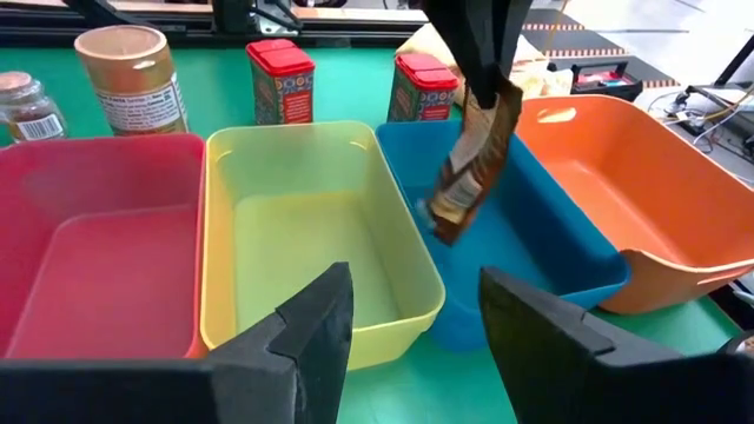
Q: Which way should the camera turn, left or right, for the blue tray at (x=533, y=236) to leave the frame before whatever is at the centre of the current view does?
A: left
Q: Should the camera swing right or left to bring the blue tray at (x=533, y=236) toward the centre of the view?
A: right
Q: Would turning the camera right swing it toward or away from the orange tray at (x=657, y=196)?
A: toward
